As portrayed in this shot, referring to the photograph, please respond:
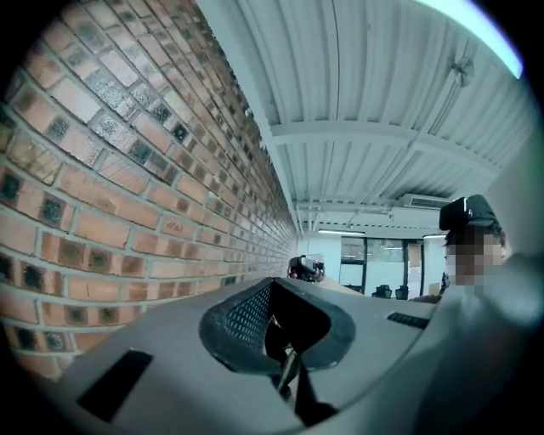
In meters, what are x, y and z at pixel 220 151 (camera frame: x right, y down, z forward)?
(-0.203, -0.253, 0.456)

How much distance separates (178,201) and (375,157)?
6.350 ft

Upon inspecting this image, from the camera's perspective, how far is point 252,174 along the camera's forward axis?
2.391 feet

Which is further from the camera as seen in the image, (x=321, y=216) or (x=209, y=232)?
(x=321, y=216)

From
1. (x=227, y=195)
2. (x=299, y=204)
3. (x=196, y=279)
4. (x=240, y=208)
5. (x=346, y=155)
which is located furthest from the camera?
(x=299, y=204)

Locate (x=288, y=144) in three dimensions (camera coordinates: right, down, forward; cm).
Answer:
(19.1, -84.3, 138.5)

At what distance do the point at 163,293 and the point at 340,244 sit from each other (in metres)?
4.23

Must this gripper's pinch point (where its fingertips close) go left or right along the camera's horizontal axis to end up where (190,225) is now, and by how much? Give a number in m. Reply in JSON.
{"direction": "left", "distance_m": 0.258}

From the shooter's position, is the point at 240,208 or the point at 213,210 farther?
the point at 240,208

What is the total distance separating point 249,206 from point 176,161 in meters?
0.47

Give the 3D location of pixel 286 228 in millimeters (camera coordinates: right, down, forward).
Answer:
(205, 198, 1894)

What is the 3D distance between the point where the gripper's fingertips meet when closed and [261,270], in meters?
0.95

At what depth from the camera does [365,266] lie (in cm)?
341.4

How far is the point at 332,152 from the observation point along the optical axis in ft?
4.51

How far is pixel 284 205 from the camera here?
5.539ft

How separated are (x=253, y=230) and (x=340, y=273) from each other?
3.95 m

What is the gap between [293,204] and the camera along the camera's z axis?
2288mm

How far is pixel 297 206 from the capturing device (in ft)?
7.10

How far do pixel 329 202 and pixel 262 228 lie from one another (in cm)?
187.7

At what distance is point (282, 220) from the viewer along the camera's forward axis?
5.385 feet

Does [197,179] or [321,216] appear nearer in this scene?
[197,179]

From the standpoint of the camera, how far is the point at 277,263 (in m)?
1.50

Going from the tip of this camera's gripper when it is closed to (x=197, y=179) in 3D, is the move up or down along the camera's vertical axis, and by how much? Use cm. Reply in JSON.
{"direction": "up", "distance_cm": 16.9}

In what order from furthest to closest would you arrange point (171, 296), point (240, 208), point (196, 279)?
1. point (240, 208)
2. point (196, 279)
3. point (171, 296)

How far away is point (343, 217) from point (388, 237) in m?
2.03

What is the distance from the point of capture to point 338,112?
0.90 m

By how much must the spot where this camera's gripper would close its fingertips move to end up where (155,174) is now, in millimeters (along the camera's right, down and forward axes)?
(-289, -153, 130)
